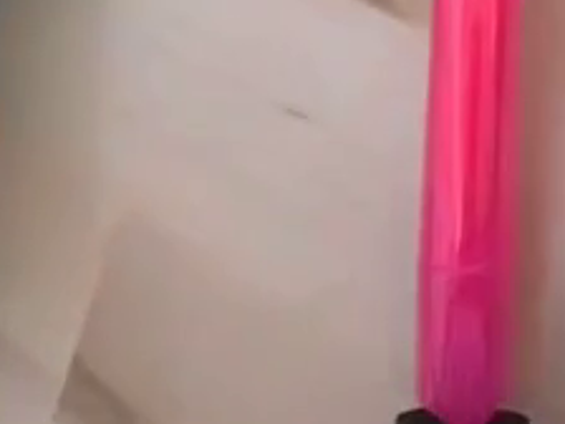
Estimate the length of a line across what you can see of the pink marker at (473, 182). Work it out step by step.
True span ≈ 1.2 cm
Endpoints: (423, 180), (514, 185)
Span in pixels = √((514 − 423)² + (185 − 180)²) = 91 px
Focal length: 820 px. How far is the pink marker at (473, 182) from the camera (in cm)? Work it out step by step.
Distance from the camera = focal length × true span ÷ span in pixels = 820 × 1.2 ÷ 91 = 10.8 cm
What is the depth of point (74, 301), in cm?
14.5
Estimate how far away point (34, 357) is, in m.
0.152
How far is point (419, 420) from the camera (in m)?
0.104
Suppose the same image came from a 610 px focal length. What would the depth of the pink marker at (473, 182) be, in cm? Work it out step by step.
Distance from the camera = focal length × true span ÷ span in pixels = 610 × 1.2 ÷ 91 = 8.0 cm
